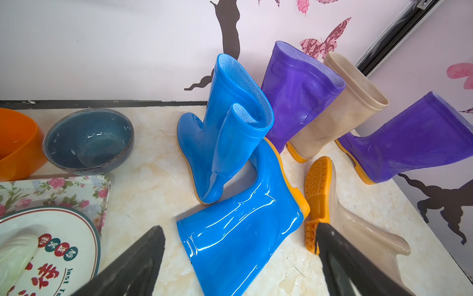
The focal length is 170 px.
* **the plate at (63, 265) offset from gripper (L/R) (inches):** 10.9 left
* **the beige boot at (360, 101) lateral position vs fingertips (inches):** 9.6 right
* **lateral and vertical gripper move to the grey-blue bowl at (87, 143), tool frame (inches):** 12.8 left, 3.0 down
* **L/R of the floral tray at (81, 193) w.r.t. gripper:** left
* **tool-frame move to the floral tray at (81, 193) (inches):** 12.0 left, 5.6 down, 7.2 forward
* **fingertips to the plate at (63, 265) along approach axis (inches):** 3.5
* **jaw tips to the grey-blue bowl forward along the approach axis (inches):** 10.1
